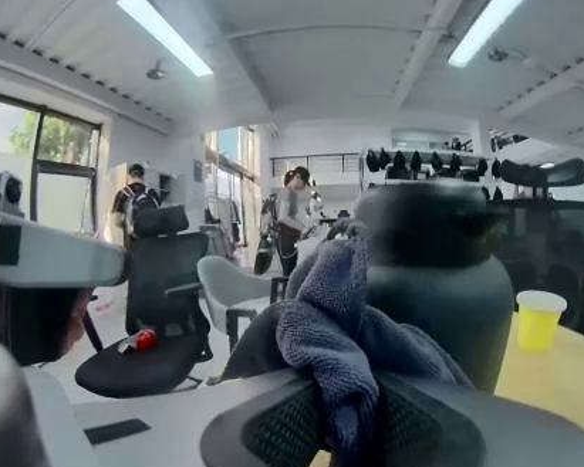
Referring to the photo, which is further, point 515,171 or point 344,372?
point 515,171

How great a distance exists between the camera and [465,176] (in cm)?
236.4

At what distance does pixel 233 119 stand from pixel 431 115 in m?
3.187

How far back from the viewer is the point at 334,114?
314.7cm

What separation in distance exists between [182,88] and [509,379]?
12.884 feet

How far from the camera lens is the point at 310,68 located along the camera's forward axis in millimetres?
2438

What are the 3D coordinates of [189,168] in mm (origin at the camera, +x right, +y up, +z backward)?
(-2147, 1348, -4453)

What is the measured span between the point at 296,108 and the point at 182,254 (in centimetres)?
294.5

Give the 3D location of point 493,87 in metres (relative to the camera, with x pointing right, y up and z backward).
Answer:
(2.671, 2.240, -1.910)

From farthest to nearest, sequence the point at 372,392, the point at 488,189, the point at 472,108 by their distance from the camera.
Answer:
the point at 472,108 → the point at 488,189 → the point at 372,392

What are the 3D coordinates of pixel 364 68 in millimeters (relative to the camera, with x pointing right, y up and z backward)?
(798, 2146, -2326)

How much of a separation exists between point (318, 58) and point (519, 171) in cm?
258.5

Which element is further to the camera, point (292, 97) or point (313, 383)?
point (292, 97)

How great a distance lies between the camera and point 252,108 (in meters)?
3.358

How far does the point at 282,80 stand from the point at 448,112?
259.7 centimetres

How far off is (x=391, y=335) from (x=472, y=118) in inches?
168.13

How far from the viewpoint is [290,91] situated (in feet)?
9.732

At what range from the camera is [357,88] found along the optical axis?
2776mm

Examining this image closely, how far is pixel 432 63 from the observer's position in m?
1.911

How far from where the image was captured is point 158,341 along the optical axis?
39.94 inches

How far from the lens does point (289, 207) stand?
6.900 feet

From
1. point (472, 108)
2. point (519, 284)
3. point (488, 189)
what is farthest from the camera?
point (472, 108)

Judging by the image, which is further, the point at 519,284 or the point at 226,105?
the point at 226,105
